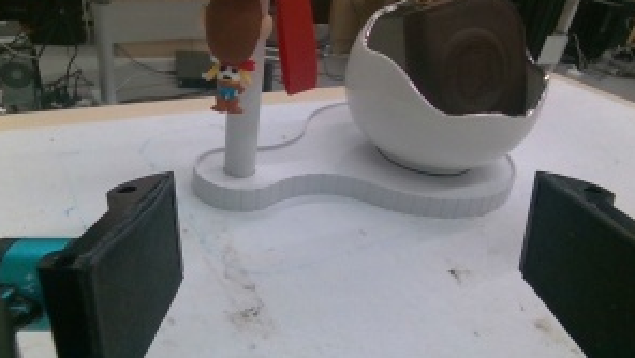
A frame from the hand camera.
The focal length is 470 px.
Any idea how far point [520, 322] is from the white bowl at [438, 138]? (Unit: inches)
4.5 inches
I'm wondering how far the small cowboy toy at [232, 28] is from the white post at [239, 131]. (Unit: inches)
2.8 inches
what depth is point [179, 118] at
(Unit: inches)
15.1 inches
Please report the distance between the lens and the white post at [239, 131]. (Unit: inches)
10.7 inches
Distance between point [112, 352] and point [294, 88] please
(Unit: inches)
8.1 inches
